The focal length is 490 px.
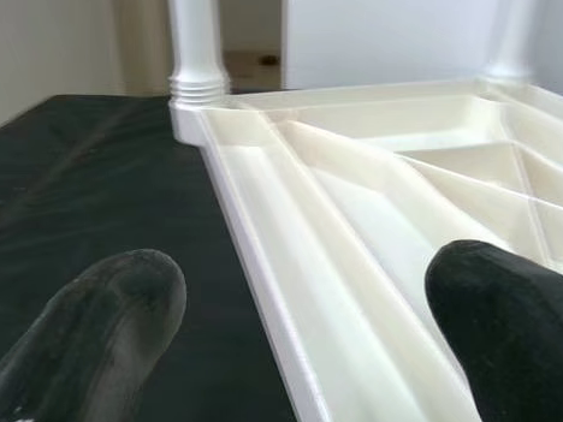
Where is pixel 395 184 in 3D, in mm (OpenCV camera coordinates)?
(71, -16, 312)

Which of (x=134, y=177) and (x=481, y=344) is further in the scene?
(x=134, y=177)

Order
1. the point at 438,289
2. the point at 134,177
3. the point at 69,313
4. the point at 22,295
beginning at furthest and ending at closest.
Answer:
the point at 134,177 → the point at 22,295 → the point at 438,289 → the point at 69,313

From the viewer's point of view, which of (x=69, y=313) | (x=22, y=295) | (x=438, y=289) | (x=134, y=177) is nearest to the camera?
(x=69, y=313)

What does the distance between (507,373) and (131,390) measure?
5.7 centimetres

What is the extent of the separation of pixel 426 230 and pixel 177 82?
0.807 feet

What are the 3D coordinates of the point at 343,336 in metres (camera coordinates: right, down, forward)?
(0.026, 0.053, 0.204)

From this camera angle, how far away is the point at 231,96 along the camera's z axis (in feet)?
1.335

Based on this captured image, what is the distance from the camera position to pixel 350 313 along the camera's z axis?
216mm

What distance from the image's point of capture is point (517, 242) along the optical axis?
268mm

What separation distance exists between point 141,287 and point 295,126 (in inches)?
12.48

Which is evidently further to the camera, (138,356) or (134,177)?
(134,177)

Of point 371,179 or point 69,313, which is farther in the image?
point 371,179

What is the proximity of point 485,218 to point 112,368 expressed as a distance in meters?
0.262

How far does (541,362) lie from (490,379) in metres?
0.014

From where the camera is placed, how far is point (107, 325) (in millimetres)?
68

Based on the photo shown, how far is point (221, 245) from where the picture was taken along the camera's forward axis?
0.287 meters

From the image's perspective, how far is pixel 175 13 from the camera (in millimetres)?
398

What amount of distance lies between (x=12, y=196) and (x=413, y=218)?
27.8 cm

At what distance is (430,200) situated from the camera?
11.16 inches

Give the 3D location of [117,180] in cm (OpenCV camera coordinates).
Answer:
(-12.5, -2.3, 36.9)

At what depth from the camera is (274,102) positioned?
1.292 feet

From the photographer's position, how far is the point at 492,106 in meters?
0.448
